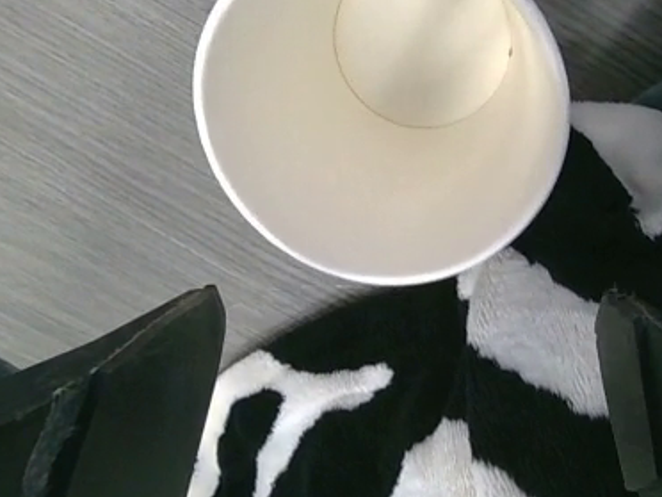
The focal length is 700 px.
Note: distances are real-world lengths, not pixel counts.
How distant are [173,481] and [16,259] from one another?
9.35 inches

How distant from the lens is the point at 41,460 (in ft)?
0.281

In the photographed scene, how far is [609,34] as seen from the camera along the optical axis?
223mm

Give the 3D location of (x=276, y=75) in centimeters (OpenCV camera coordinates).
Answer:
(-1.5, -4.9, 20.2)

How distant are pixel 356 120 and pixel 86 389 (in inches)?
6.52

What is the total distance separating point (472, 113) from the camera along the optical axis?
24.3 cm

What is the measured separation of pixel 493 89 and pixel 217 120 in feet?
0.357

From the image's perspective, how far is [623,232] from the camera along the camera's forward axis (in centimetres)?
18.1

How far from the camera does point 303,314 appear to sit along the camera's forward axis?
310mm

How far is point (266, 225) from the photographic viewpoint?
183mm

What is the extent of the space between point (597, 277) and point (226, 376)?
18.9 centimetres

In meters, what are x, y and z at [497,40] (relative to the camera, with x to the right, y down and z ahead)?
(0.057, -0.071, 0.231)

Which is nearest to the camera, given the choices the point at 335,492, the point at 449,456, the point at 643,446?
the point at 643,446

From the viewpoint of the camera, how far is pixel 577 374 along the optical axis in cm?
17.3

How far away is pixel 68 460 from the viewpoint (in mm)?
91

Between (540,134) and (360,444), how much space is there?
0.458 feet

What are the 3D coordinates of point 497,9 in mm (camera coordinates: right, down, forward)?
(56, -80, 227)

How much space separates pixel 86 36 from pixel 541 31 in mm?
189

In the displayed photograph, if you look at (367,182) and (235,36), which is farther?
(367,182)

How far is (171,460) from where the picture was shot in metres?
0.125

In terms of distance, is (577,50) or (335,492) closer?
(577,50)

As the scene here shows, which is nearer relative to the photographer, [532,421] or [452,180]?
[532,421]

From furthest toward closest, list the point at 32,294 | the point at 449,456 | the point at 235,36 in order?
the point at 32,294
the point at 449,456
the point at 235,36
